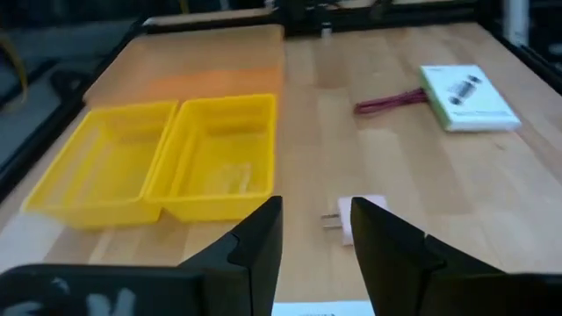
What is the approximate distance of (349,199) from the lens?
25.4cm

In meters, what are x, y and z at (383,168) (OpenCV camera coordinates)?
(0.109, 0.008, 0.311)

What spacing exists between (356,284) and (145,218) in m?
0.199

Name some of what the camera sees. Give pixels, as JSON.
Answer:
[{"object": "tiny pink block", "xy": [346, 216]}]

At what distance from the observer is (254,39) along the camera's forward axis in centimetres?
46.2

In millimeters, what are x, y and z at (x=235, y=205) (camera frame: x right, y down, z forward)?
(-41, 38, 246)

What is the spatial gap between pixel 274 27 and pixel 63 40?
131.17 inches

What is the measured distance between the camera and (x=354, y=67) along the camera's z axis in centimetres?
46.4

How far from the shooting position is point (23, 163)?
0.349 m

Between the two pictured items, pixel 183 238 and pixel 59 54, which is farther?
pixel 59 54

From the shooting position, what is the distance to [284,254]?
0.814 feet

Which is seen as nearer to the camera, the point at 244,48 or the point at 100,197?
the point at 100,197

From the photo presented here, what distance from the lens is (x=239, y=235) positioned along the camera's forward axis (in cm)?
7.2

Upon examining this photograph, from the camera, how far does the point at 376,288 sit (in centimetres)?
7.6

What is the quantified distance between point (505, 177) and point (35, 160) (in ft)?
1.807

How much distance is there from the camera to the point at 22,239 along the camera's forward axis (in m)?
0.283

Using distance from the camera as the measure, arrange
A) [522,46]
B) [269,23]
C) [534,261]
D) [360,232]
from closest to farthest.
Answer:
[360,232] < [534,261] < [522,46] < [269,23]

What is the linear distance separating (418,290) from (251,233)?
39 mm
